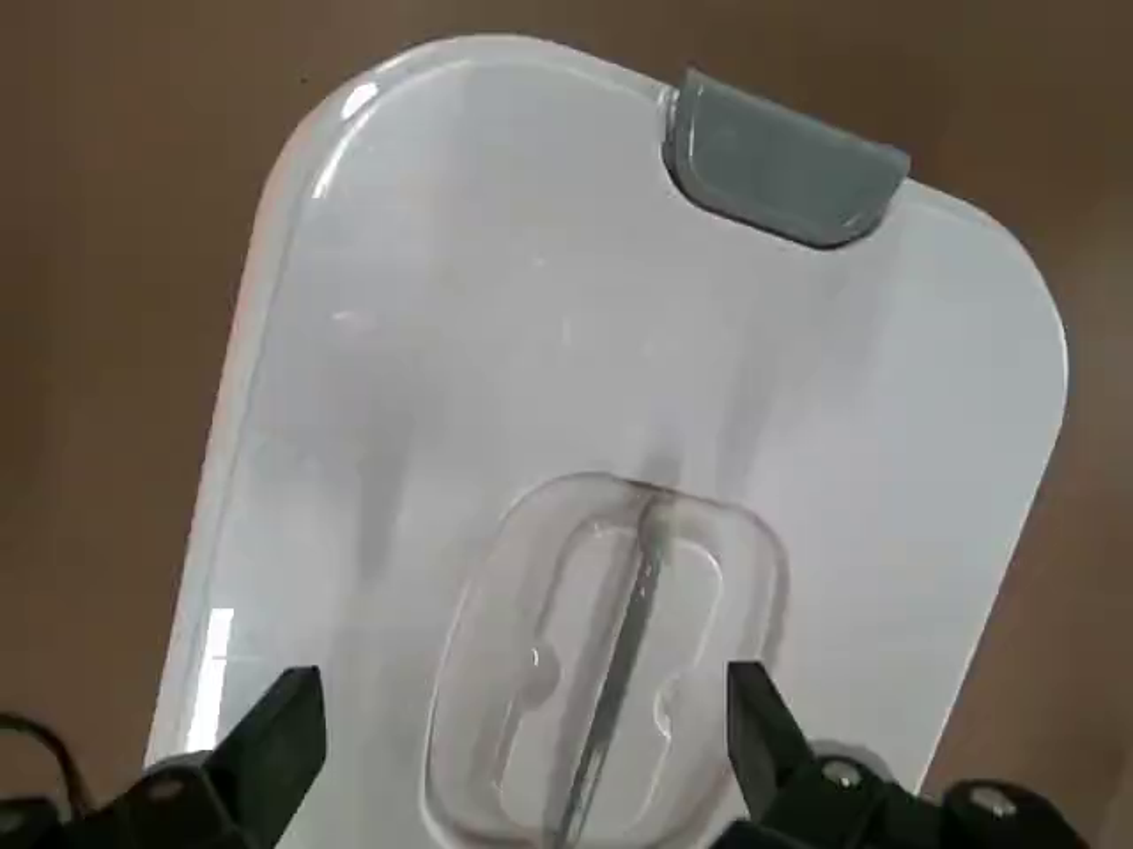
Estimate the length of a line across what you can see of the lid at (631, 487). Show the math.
True span: about 23.1 cm
Endpoints: (219, 401), (1004, 566)
Span in the image = sqrt((1004 - 219)^2 + (566 - 401)^2) = 802 px
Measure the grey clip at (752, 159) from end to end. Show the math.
True span: about 6.1 cm
Endpoints: (669, 127), (884, 210)
Span in the image = sqrt((884 - 669)^2 + (210 - 127)^2) = 230 px
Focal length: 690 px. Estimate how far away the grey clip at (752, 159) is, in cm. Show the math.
Distance = focal length * true span / span in the image = 690 * 6.1 / 230 = 18.3 cm
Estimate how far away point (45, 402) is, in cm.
31.3
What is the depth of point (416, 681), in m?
0.190
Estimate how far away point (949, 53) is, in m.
0.334
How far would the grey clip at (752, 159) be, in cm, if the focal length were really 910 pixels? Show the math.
Distance = focal length * true span / span in the image = 910 * 6.1 / 230 = 24.1 cm
